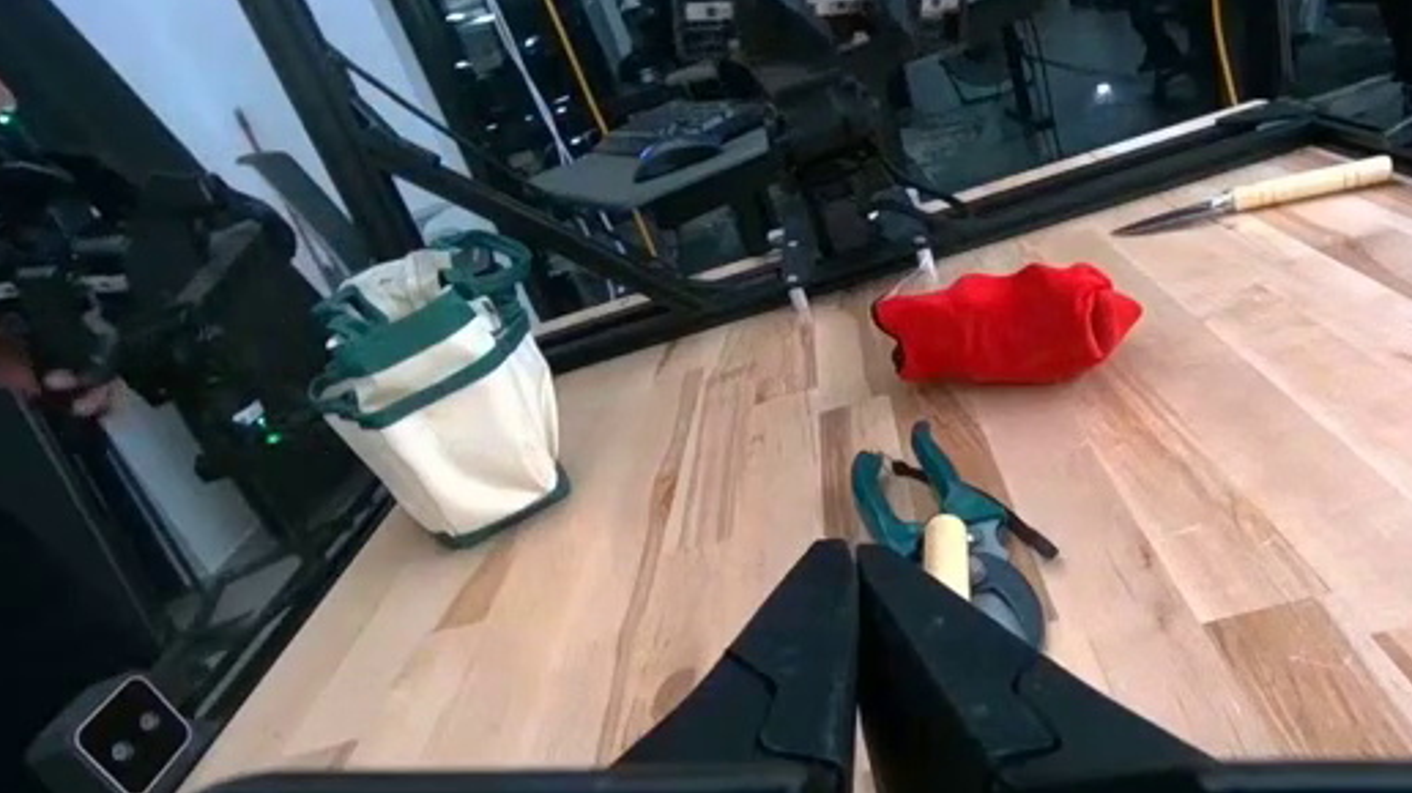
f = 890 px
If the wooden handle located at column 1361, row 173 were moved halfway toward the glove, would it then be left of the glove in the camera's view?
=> no
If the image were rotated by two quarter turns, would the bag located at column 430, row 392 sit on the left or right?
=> right
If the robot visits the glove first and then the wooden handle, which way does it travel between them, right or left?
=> right
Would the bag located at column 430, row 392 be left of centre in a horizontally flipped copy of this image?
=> no
